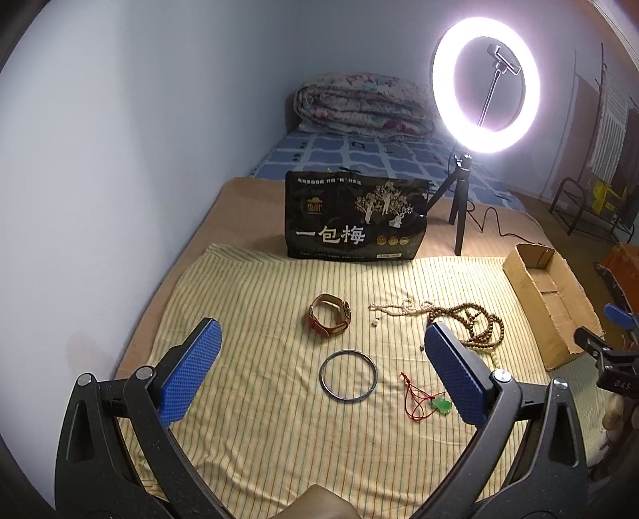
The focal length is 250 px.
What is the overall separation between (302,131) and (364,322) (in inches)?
41.22

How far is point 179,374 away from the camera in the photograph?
6.8 cm

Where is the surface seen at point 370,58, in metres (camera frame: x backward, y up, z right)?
(-1.134, 1.180, 0.304)

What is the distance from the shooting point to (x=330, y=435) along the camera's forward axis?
0.722ft

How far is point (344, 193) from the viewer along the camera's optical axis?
0.38 m

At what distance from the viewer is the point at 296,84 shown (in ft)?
3.70

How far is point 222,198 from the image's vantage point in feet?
1.86

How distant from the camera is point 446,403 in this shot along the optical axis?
237mm

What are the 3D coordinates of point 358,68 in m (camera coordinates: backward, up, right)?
(-1.185, 1.119, 0.231)

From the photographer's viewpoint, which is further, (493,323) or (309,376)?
(493,323)

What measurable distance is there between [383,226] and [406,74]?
4.601ft

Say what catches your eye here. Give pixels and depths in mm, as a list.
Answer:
- striped cloth (248, 431): 217 mm

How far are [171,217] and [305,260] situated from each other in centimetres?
26.7

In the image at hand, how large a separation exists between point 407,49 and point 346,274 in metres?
1.54

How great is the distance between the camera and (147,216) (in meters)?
0.33

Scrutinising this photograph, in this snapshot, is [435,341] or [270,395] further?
[270,395]

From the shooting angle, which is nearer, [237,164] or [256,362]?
[256,362]

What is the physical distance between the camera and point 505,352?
28.1cm
